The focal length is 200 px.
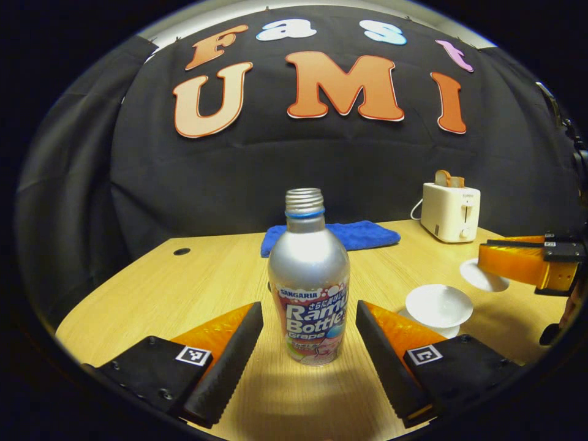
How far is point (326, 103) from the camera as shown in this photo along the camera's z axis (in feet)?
1.528

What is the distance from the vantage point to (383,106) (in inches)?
17.96

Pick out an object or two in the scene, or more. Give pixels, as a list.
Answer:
- water bottle (309, 282)

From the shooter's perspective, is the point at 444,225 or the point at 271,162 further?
the point at 271,162

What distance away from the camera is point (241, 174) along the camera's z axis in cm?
55.6

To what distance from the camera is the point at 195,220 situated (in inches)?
24.09

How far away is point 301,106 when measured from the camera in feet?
1.548

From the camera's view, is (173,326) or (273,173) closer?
(173,326)

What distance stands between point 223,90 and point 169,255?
1.988ft

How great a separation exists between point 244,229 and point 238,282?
308 mm

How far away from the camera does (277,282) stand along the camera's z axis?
0.406ft

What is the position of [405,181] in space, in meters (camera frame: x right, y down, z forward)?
(0.368, -0.149, 0.561)

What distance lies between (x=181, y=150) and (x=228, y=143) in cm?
17.5

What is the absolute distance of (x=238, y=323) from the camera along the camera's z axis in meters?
0.108

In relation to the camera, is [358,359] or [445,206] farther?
[445,206]

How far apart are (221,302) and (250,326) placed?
20.1cm

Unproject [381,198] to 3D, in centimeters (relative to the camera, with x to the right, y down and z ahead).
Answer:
(28.5, -8.2, 58.8)

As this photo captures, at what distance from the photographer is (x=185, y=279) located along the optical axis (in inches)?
13.82
